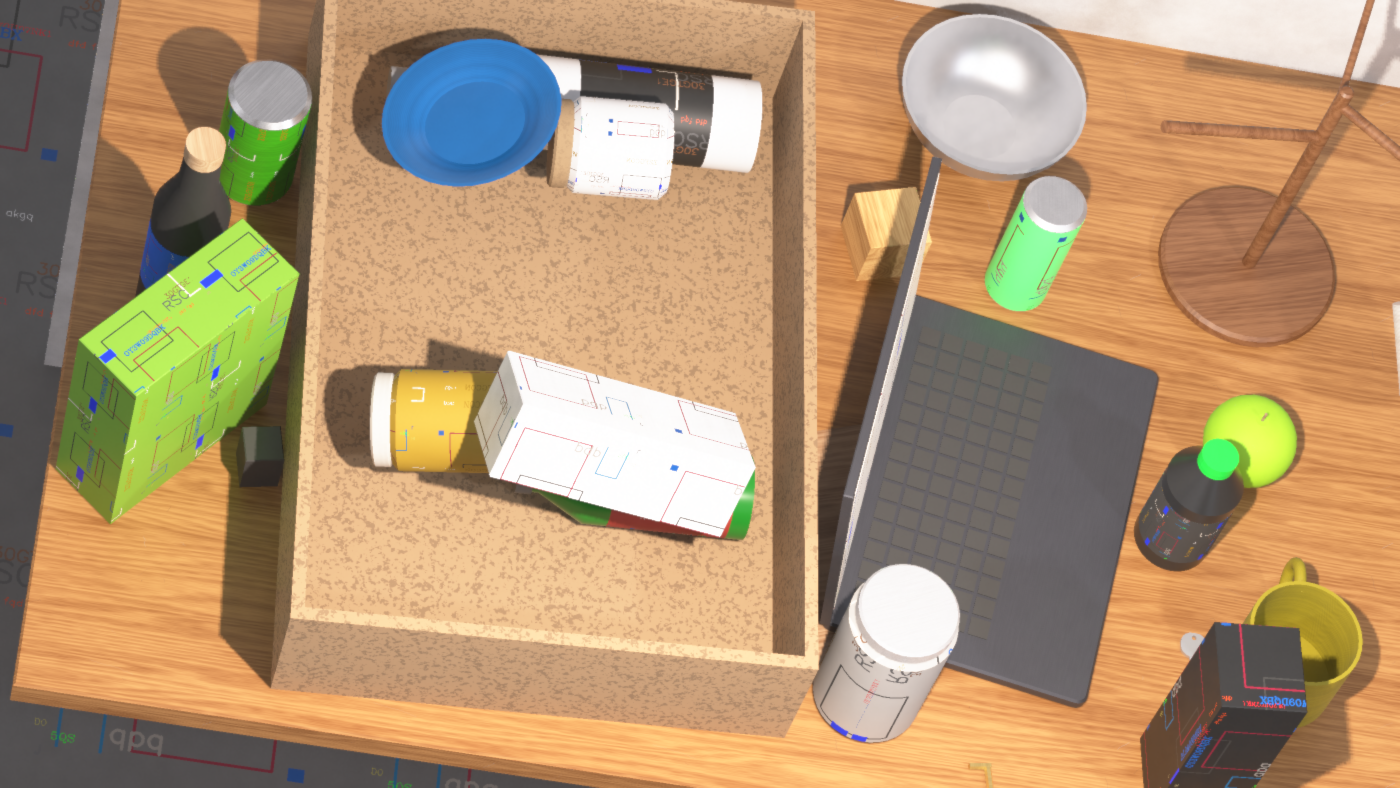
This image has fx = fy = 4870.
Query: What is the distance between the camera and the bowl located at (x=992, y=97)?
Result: 4.10m
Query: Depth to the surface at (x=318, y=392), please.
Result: 3.83m
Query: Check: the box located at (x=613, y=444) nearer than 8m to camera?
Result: Yes
